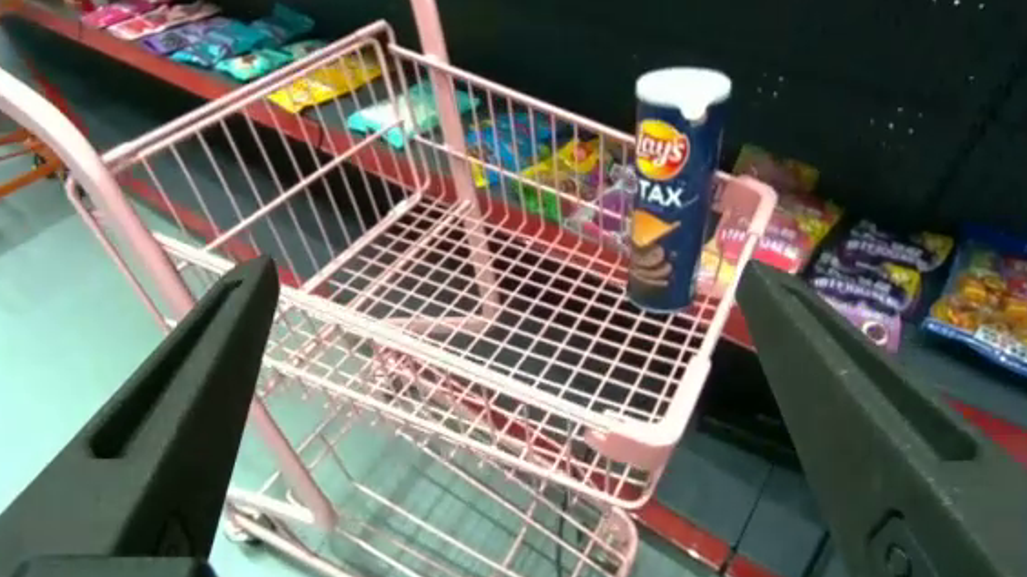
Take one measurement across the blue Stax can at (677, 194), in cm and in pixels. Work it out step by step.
Actual size ≈ 21.0 cm
Edges: (672, 309), (684, 68)
Size in pixels = √((684 − 672)² + (309 − 68)²) = 241 px
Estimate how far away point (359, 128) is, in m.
0.960
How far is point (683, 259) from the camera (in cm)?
51.8
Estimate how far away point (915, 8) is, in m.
0.671
